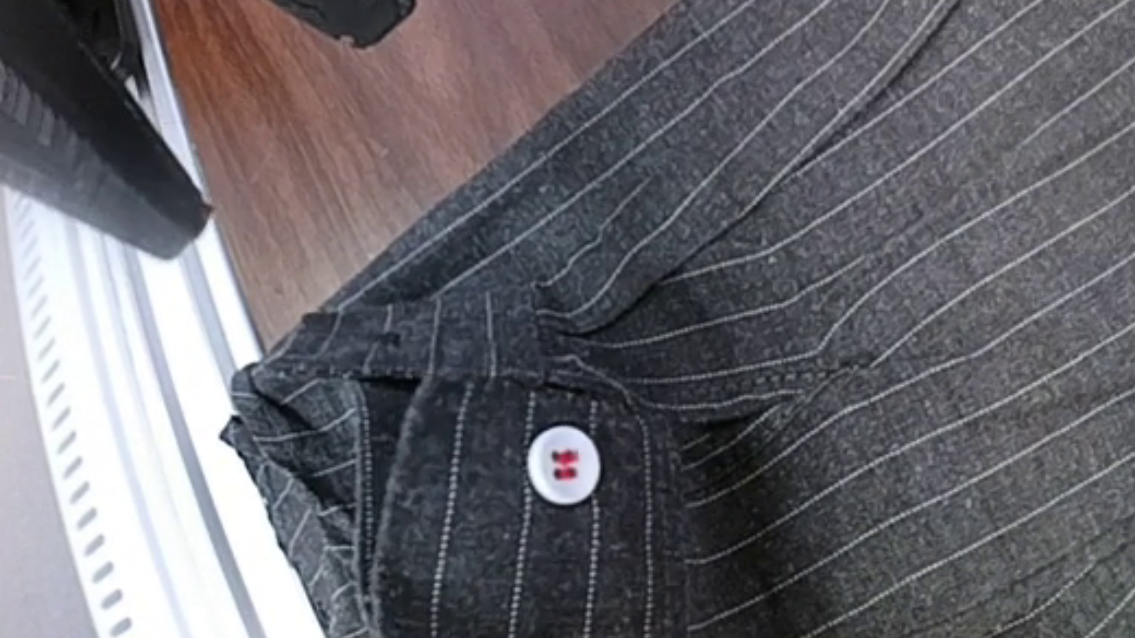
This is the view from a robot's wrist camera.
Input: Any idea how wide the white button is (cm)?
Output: Just about 1.0 centimetres.
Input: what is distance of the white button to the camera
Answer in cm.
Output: Depth: 10.3 centimetres.
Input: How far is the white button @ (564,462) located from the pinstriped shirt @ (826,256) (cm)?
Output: 7.2 centimetres
